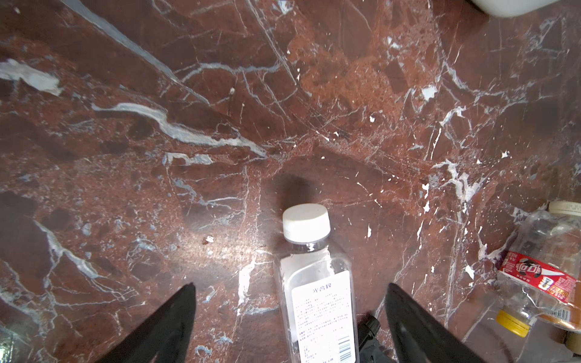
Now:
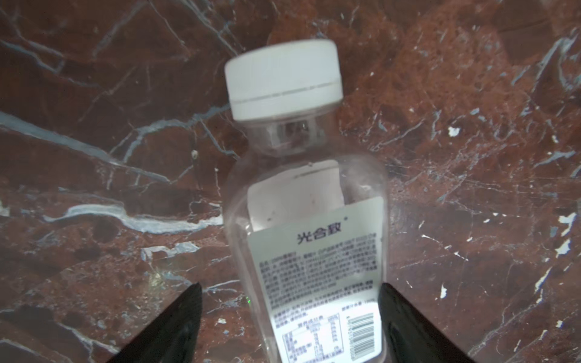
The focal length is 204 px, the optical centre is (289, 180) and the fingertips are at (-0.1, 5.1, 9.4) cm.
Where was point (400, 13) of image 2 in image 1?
[349, 54]
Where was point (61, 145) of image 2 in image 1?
[140, 56]
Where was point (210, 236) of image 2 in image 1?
[225, 153]
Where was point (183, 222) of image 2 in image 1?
[208, 137]
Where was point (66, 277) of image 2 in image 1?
[79, 167]
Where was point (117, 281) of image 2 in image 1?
[128, 180]
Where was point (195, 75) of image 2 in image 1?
[247, 45]
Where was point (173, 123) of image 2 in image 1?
[225, 67]
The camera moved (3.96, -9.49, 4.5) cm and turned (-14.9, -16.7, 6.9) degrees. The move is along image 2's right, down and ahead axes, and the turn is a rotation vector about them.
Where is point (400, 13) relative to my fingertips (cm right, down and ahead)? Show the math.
In image 1: (349, 54)
Lens distortion: small, but non-square pixels can throw off triangulation
Depth by eye ≈ 8.9 cm
Right of the camera ≈ 4.9 cm
Down from the camera ≈ -6.9 cm
Offset = (right, down, depth) − fingertips = (4.9, -6.9, 8.9) − (-0.1, 5.1, 9.4) = (5.0, -12.0, -0.5) cm
Is that point where the fingertips would close? no
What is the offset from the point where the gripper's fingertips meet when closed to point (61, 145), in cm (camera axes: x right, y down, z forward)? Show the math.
In image 1: (140, 56)
Lens distortion: small
Corrected for the turn = (140, 56) rotated by (14.9, 16.7, -6.9) degrees = (183, 18)
Parallax in y = 18 − 145 = -127 px
Pixels from centre = 18 − 180 = -162 px
Depth = (focal length × move down − pixels from centre × move ahead) ÷ parallax = (204 × (-9.49) − (-162) × 4.5) ÷ (-127) = (-1935.96 − (-729)) ÷ (-127) = -1206.96 ÷ (-127) = 9.5 cm
Right of the camera = (x − centre x) × depth ÷ focal length = (61 − 289) × 9.5 ÷ 204 = -10.6 cm
Down from the camera = (y − centre y) × depth ÷ focal length = (145 − 180) × 9.5 ÷ 204 = -1.6 cm
Offset = (right, down, depth) − fingertips = (-10.6, -1.6, 9.5) − (-0.1, 5.1, 9.4) = (-10.5, -6.7, 0.1) cm
Is that point where the fingertips would close? no
